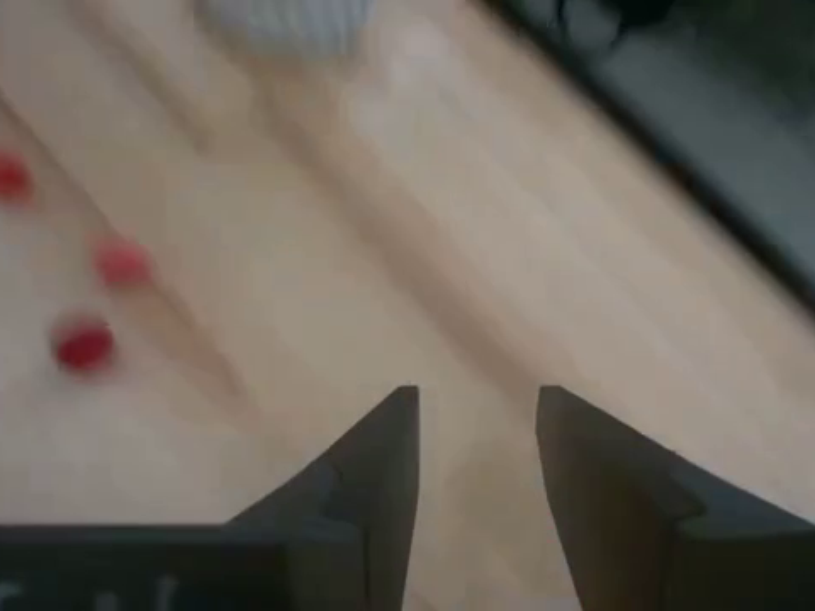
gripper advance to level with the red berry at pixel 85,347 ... 14.2 centimetres.
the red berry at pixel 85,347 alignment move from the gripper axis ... Left: 17.7 centimetres / down: 5.4 centimetres.
